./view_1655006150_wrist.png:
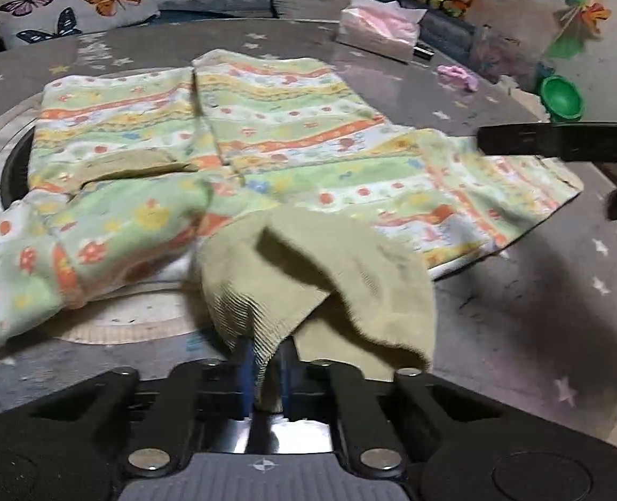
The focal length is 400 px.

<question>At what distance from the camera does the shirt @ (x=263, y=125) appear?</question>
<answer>32.6cm</answer>
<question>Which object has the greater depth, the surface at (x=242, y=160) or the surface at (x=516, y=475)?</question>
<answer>the surface at (x=242, y=160)</answer>
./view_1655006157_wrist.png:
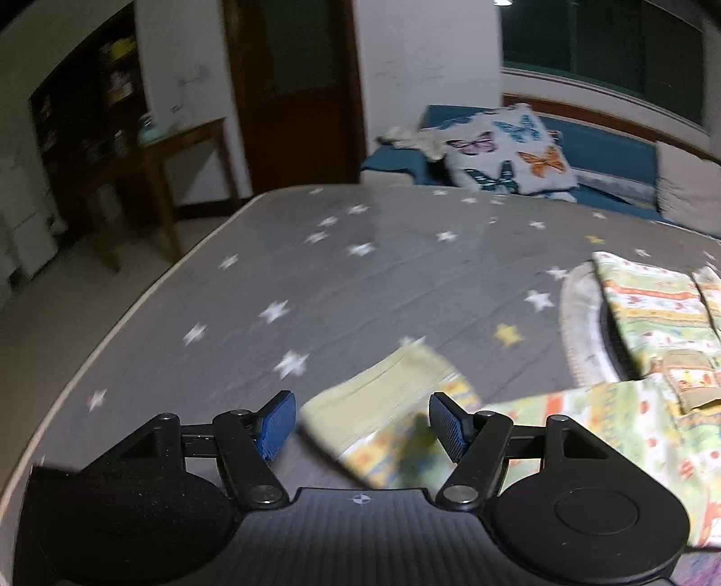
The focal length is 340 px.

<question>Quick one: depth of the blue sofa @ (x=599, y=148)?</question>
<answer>130.4cm</answer>
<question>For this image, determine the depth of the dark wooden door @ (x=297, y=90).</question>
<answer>178.0cm</answer>
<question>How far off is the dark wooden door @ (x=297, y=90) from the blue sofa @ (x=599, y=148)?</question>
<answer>185.6cm</answer>
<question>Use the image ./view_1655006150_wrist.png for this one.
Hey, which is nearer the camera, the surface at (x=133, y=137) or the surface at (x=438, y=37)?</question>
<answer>the surface at (x=133, y=137)</answer>
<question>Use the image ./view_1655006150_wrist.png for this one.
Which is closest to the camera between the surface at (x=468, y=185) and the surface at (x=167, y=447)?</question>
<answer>the surface at (x=167, y=447)</answer>
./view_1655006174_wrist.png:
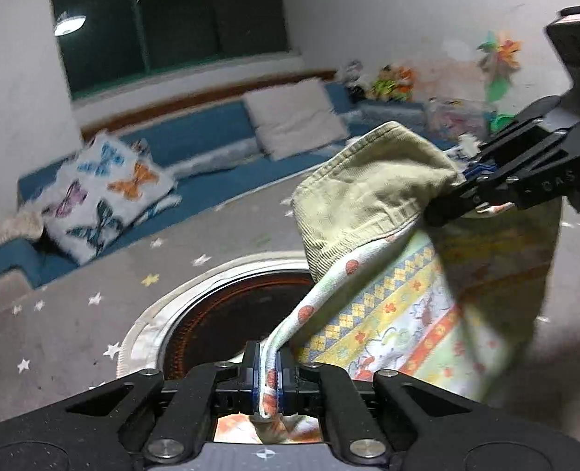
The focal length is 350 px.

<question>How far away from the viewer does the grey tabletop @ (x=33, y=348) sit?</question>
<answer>32.1cm</answer>
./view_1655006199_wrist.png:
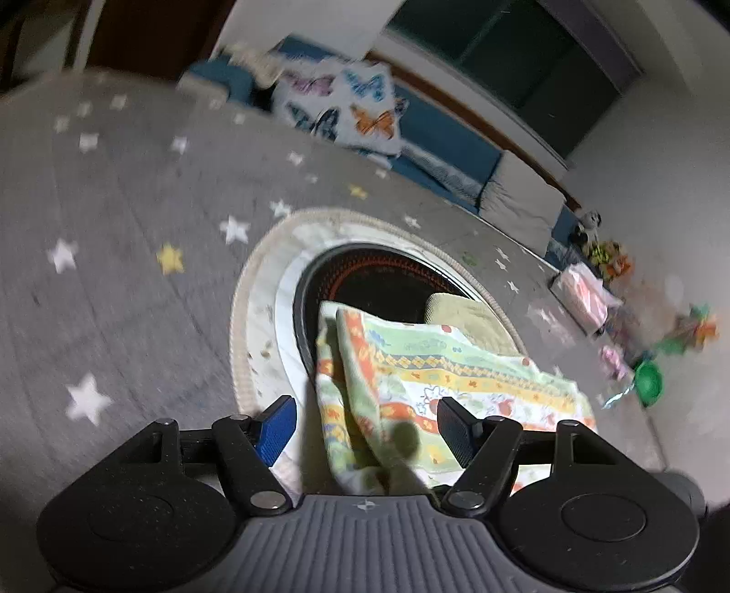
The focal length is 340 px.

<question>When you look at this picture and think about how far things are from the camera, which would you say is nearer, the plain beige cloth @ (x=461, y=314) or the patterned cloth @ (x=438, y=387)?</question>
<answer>the patterned cloth</answer>
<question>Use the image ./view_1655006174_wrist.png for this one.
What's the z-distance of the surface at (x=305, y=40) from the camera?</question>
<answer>276.1cm</answer>
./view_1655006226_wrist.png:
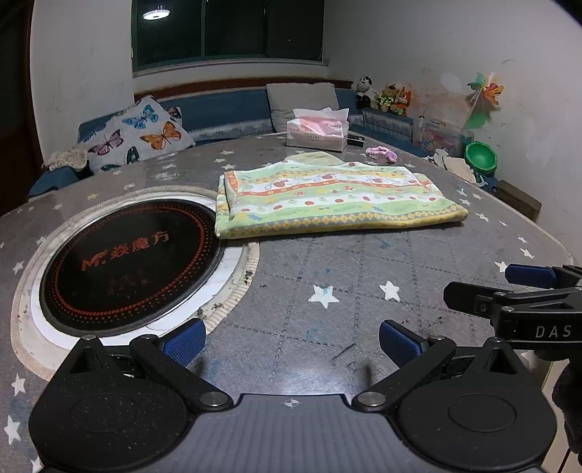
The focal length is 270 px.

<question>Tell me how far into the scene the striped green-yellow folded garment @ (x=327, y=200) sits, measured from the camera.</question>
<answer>30.9cm</answer>
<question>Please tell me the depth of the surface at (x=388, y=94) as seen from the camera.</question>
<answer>197.6cm</answer>
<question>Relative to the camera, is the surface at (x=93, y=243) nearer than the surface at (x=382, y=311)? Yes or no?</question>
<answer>no</answer>
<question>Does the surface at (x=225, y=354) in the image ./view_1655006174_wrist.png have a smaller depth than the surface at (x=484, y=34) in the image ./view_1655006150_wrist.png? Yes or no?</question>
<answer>yes</answer>
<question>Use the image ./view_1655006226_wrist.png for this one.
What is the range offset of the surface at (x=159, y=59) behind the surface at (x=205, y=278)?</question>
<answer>150.8cm</answer>
